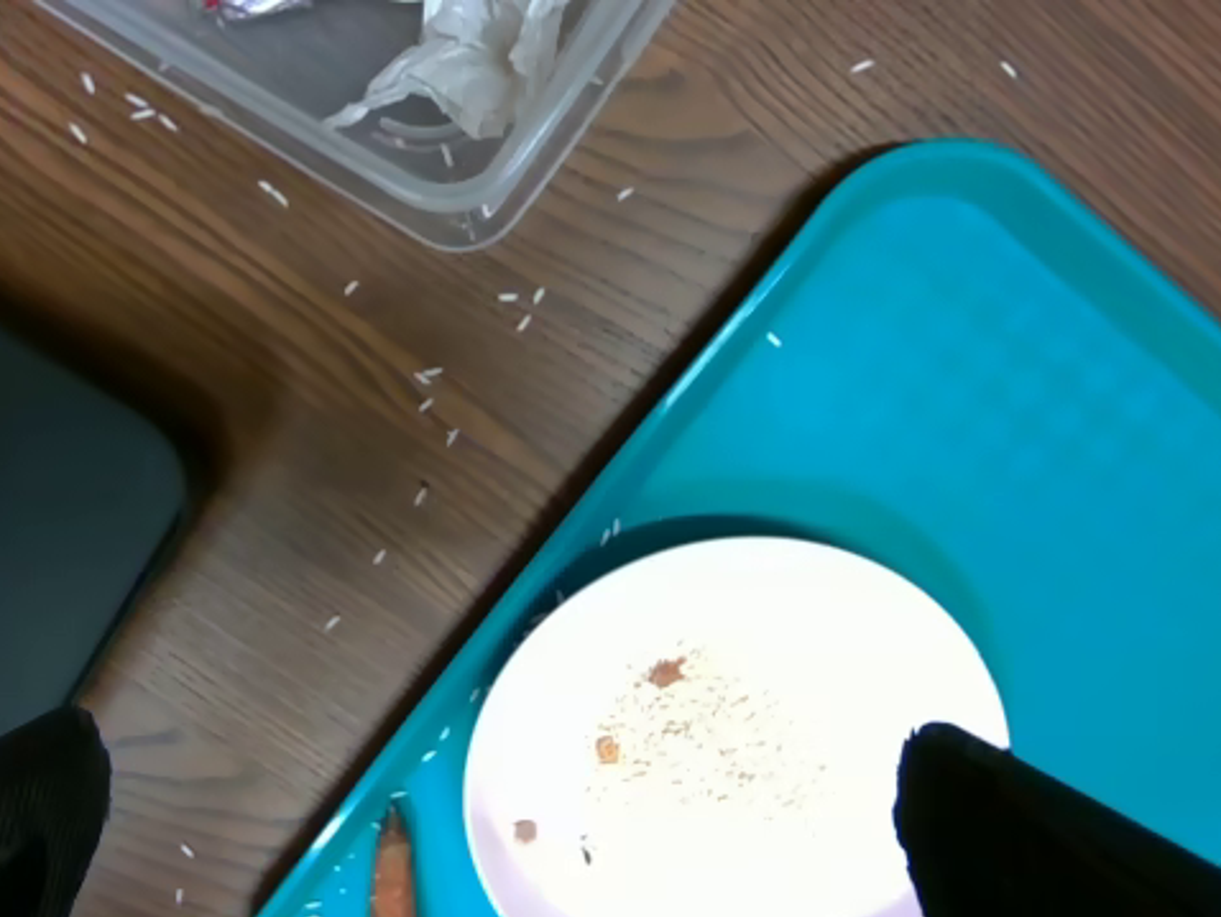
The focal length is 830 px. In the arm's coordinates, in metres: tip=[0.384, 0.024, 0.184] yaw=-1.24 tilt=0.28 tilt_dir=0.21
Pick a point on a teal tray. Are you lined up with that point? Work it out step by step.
Teal tray: pixel (1000, 412)
Going straight down, the gripper lands at: (483, 460)
Gap right in the image ~ 0.174 m
Gap up in the image ~ 0.018 m
Image right, in the arm's axes = (cos(yaw), sin(yaw)) = (cos(-1.24), sin(-1.24)) = (0.325, -0.946)
Image up, in the arm's axes = (-sin(yaw), cos(yaw)) = (0.946, 0.325)
Move = gap right * image right + gap up * image up = 0.174 * (0.325, -0.946) + 0.018 * (0.946, 0.325) = (0.074, -0.159) m
Goal = tip + move = (0.384, 0.024) + (0.074, -0.159) = (0.458, -0.135) m
Distance to move = sqrt(0.074**2 + (-0.159)**2) = 0.175 m
Lined up (within 0.02 m)? 0.175 >= 0.02, so no
